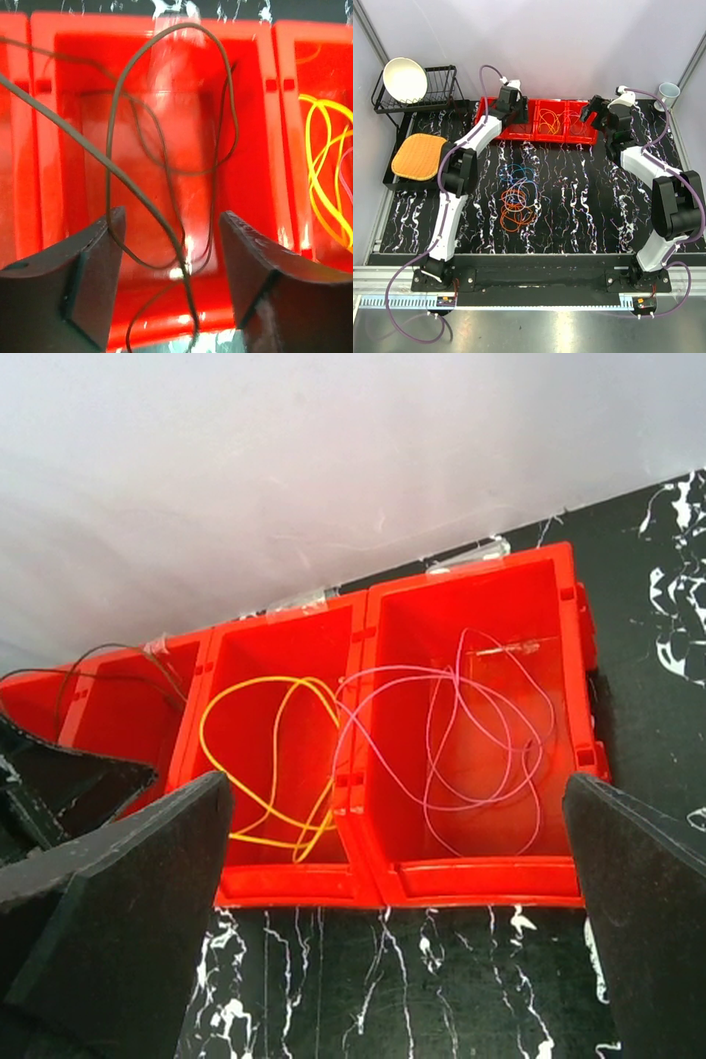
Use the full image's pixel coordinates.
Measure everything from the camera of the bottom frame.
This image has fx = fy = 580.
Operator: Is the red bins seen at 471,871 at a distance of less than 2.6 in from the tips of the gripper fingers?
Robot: No
